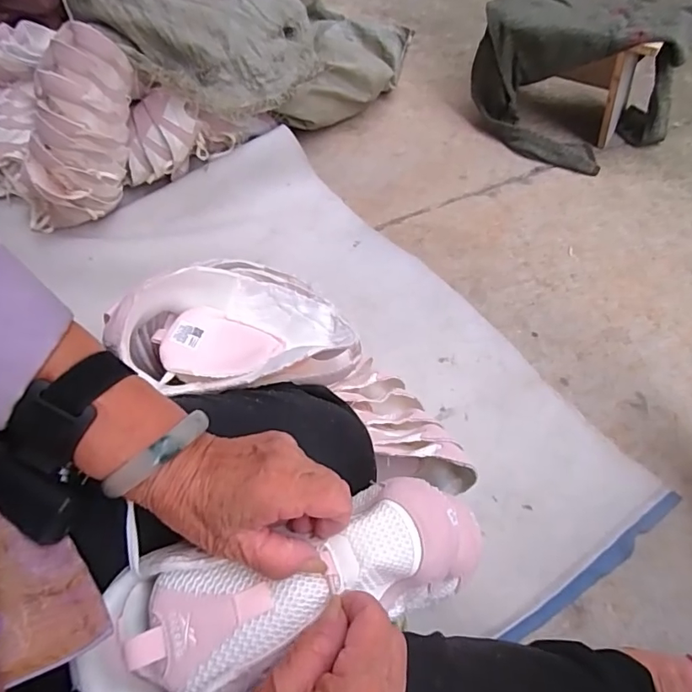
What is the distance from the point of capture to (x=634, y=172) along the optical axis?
1024 mm

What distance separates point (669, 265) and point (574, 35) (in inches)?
19.58

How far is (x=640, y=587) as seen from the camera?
60.2cm

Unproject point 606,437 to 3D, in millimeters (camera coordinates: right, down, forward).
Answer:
(383, 133, 702)

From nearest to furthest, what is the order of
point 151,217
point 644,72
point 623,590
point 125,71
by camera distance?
point 623,590
point 125,71
point 151,217
point 644,72

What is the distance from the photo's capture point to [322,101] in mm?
1077

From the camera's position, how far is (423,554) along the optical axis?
0.293m

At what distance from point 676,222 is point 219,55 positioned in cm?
96.4

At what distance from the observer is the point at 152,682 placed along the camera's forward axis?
0.303 metres

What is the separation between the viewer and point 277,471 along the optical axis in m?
0.262

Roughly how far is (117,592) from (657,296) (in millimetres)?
901

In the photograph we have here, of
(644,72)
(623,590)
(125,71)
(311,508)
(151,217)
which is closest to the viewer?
(311,508)

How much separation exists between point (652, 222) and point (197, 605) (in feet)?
3.418

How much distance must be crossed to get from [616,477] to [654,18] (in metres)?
0.876

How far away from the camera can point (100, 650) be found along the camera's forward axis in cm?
28.8

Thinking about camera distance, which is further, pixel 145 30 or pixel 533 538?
pixel 145 30

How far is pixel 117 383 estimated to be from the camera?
281 mm

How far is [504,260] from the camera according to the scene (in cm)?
90.6

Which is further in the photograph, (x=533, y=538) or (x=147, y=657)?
(x=533, y=538)

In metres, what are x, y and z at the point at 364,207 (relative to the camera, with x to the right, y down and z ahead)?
(0.041, -0.291, 1.015)

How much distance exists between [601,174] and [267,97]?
732 mm

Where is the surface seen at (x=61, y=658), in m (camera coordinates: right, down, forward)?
(-0.141, 0.155, 0.252)

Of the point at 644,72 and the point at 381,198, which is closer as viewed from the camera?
the point at 381,198
